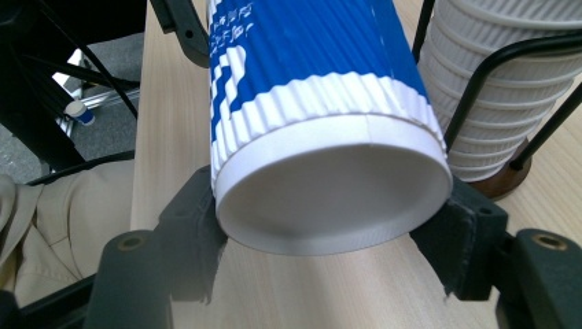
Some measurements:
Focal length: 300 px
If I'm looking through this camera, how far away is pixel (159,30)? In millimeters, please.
415 millimeters
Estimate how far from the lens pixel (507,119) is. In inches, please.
6.3 inches
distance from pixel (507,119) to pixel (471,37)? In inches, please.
2.1 inches
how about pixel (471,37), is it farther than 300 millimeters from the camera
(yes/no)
no
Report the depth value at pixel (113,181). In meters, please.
0.380 meters
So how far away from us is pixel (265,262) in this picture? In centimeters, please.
21.7 centimeters
